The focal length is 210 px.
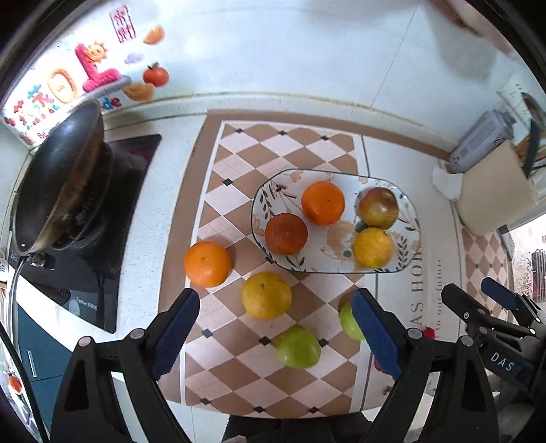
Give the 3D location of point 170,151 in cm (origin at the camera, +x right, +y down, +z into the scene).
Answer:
(-20.5, -15.7, 35.2)

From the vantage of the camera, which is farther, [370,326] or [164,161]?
[164,161]

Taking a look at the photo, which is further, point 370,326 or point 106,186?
point 106,186

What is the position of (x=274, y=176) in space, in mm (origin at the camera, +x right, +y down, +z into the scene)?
(-1, -83, 308)

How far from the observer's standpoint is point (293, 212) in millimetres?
314

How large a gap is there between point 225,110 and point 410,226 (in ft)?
1.382

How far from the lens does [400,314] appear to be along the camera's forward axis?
0.278m

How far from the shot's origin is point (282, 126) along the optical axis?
1.230ft

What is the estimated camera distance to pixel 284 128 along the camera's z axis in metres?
0.373

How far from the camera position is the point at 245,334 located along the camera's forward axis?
26.7cm

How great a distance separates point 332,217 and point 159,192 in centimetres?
29.0

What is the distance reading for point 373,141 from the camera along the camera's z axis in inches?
14.83

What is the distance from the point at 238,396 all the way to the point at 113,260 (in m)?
0.302

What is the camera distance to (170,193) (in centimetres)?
32.6

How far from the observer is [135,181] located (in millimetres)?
329

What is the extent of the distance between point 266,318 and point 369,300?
0.168 metres

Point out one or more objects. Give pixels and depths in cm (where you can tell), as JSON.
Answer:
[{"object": "dark red-orange fruit", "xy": [285, 234], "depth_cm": 24.9}, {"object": "beige knife block", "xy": [494, 191]}, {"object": "yellow citrus", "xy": [373, 247], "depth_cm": 24.9}, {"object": "floral glass plate", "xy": [406, 252]}, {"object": "brownish apple", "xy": [378, 207], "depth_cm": 26.3}, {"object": "induction hob", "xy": [85, 273]}]

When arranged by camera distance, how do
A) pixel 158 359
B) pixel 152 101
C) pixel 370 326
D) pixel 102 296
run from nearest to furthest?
pixel 158 359 < pixel 370 326 < pixel 102 296 < pixel 152 101
